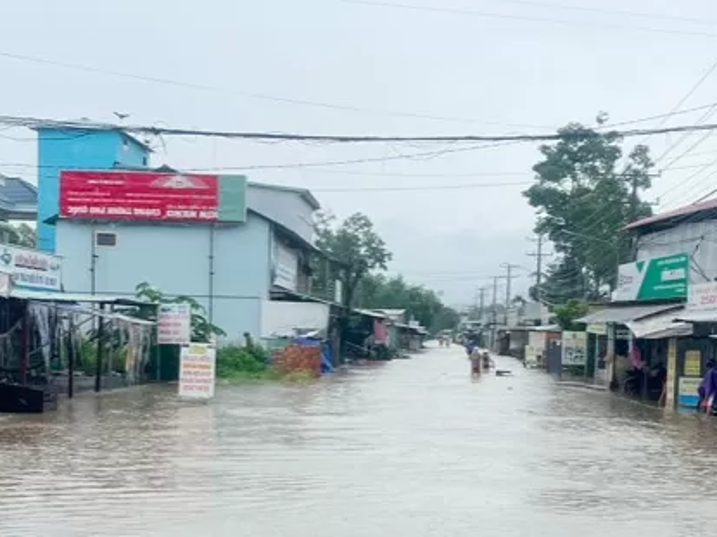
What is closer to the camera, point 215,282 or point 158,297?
point 158,297

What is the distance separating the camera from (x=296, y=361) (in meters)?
39.6

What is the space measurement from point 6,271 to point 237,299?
23.6 metres

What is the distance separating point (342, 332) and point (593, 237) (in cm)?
1544

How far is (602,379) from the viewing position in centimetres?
4231

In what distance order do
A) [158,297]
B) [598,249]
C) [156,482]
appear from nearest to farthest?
[156,482] → [158,297] → [598,249]

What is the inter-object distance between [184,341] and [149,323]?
1264 mm

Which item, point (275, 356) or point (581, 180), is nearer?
point (275, 356)

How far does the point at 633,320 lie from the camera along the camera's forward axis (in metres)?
31.6

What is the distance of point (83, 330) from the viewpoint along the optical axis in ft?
115

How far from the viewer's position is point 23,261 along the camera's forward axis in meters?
27.7

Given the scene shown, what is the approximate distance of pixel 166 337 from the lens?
34036mm

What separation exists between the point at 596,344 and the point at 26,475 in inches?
1450

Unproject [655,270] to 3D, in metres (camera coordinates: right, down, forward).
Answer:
(9.77, 0.06, 34.59)

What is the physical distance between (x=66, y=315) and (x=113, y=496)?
1966 cm

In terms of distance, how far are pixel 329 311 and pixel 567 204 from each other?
23.1 m

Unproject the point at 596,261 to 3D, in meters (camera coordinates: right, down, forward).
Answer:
(14.70, -0.43, 64.79)

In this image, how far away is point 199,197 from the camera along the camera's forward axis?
141ft

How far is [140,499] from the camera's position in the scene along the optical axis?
10461 mm

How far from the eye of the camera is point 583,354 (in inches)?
1908

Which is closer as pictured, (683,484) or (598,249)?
(683,484)

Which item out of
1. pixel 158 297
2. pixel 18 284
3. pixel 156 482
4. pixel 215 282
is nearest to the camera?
pixel 156 482

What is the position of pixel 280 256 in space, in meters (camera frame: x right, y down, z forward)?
(-3.48, -0.54, 46.77)
